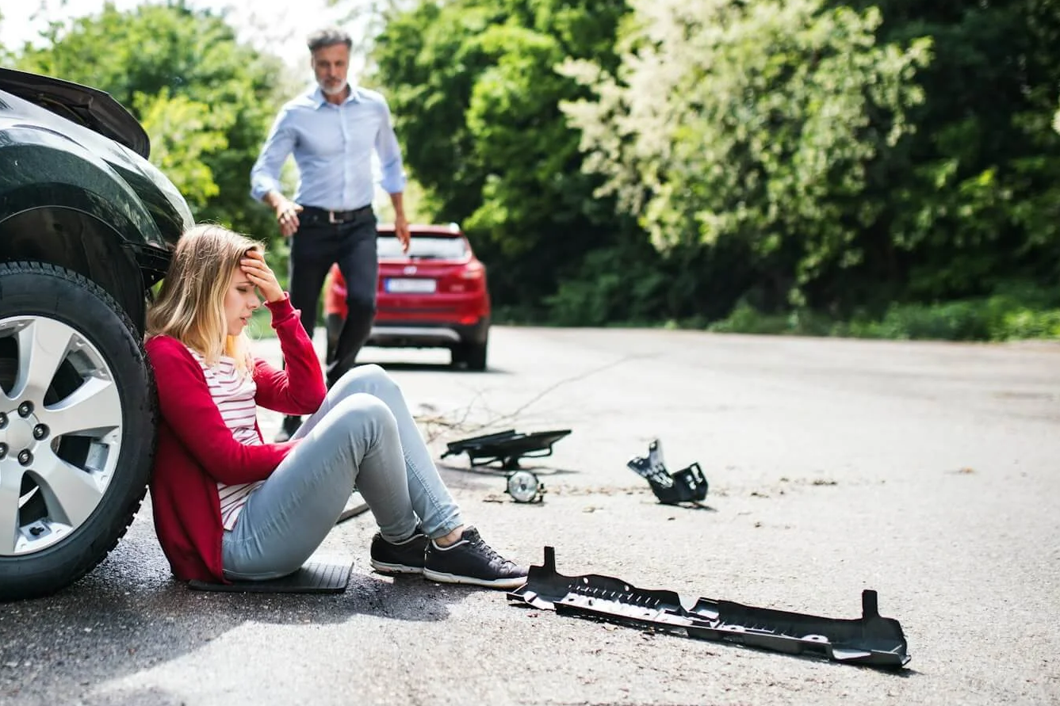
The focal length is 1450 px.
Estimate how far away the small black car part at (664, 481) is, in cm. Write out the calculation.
Opposite edges: (652, 441), (703, 500)
True span ≈ 33.4 cm
Span in the image = √((703 − 652)² + (500 − 441)²) = 78 px
Depth = focal length × true span / span in the image = 1450 × 33.4 / 78 = 620.9 cm
